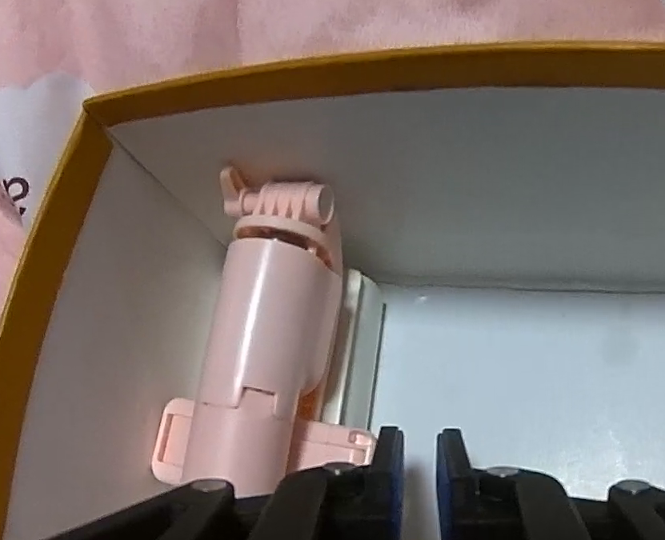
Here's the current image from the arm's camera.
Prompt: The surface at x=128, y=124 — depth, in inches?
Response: 6.4 in.

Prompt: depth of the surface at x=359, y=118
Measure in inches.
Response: 5.7 in.

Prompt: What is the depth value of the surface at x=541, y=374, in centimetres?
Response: 19.4 cm.

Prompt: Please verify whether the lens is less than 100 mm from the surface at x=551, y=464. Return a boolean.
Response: False

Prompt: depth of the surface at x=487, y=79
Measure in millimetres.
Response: 123 mm.

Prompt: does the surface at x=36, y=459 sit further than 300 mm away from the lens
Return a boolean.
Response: False

